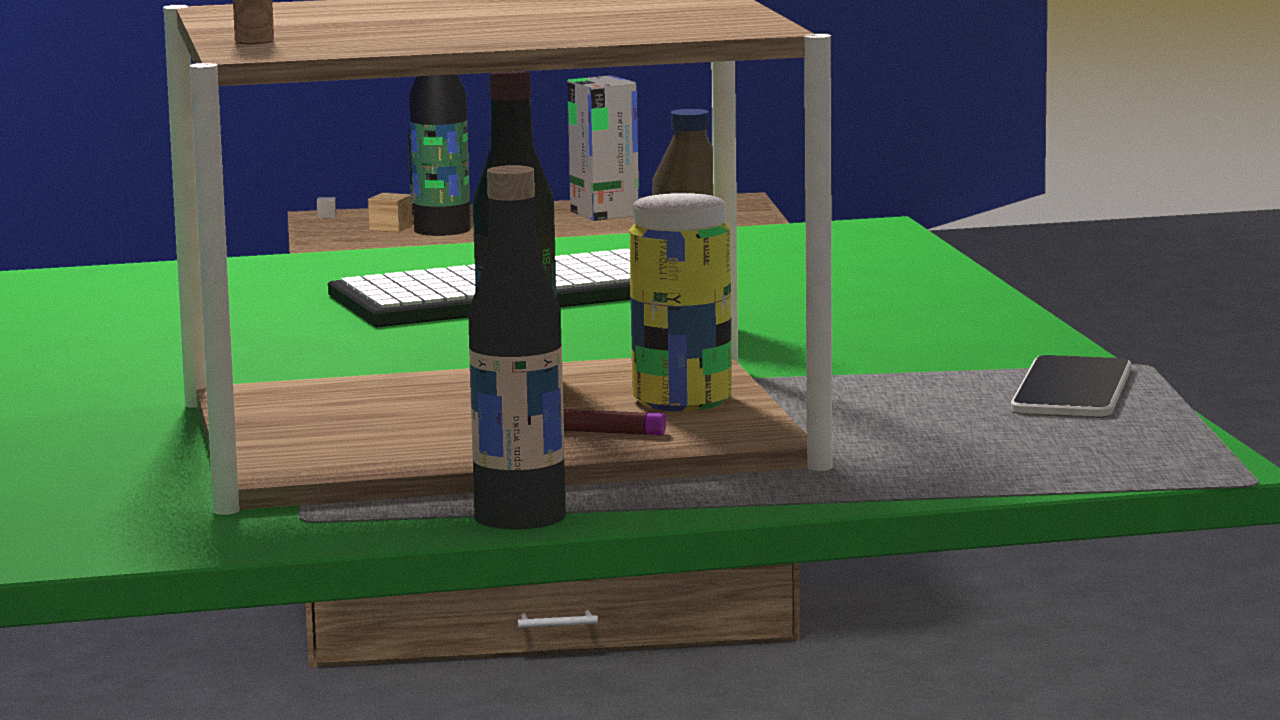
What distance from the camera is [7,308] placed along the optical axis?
2.780 metres

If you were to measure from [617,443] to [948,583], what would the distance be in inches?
98.78

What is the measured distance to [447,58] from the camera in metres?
2.135

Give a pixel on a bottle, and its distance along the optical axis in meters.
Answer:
(516, 368), 2.097 meters

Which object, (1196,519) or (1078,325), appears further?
(1078,325)

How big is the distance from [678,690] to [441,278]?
1614 millimetres

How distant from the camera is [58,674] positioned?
4.409m

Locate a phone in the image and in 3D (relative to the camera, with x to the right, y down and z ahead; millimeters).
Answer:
(1071, 386), at (319, 20, 2421)

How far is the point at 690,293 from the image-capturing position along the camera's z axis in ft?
7.623

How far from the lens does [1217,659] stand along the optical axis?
14.376ft

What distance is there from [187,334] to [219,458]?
0.287m

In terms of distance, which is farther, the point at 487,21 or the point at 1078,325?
the point at 1078,325

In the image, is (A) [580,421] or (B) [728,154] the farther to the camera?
(B) [728,154]

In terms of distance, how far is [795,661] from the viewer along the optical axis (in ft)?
14.452

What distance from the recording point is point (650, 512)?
7.086 feet

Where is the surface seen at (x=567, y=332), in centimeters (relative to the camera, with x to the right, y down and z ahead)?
(-5.9, -2.2, 265.8)

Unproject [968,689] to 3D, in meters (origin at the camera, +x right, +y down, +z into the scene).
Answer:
(0.430, 0.431, 4.286)

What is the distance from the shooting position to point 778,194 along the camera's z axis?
668.6 centimetres

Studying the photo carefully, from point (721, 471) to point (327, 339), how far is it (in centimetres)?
52.1
